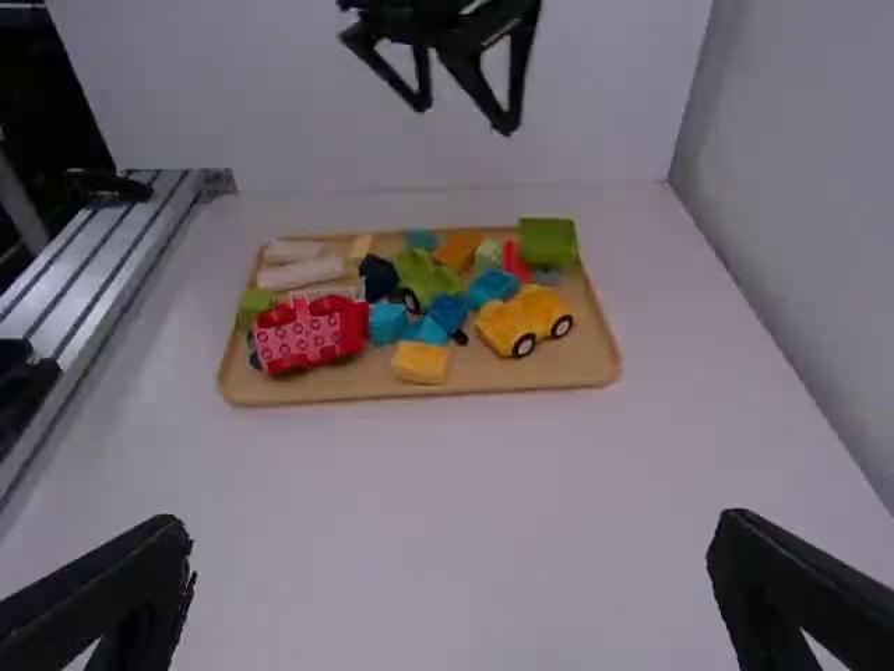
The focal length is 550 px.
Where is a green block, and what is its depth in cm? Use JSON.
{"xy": [548, 241], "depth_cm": 61.2}
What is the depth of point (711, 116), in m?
0.71
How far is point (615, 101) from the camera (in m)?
0.72
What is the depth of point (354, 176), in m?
0.78
